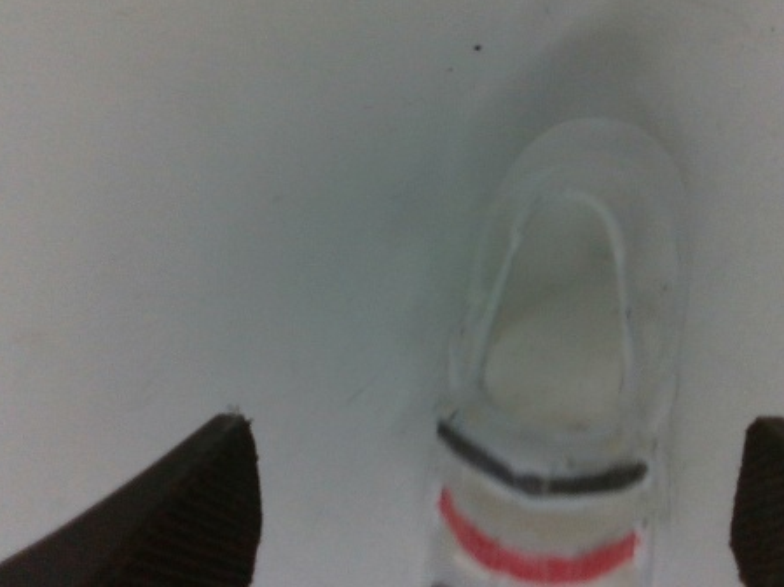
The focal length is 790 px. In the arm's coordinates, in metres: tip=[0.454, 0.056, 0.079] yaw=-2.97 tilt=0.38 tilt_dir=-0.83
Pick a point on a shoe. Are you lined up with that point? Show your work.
Shoe: pixel (564, 360)
Where the gripper would land: (533, 407)
Gap right in the image: about 0.007 m
Gap up in the image: about 0.011 m
Image right, in the arm's axes = (cos(yaw), sin(yaw)) = (cos(-2.97), sin(-2.97)) = (-0.985, -0.171)
Image up, in the arm's axes = (-sin(yaw), cos(yaw)) = (0.171, -0.985)
Move = gap right * image right + gap up * image up = 0.007 * (-0.985, -0.171) + 0.011 * (0.171, -0.985) = (-0.005, -0.012) m
New position = tip + move = (0.454, 0.056) + (-0.005, -0.012) = (0.449, 0.044) m
Distance to move = sqrt((-0.005)^2 + (-0.012)^2) = 0.013 m
Lined up (within 0.02 m)? 0.013 < 0.02, so yes
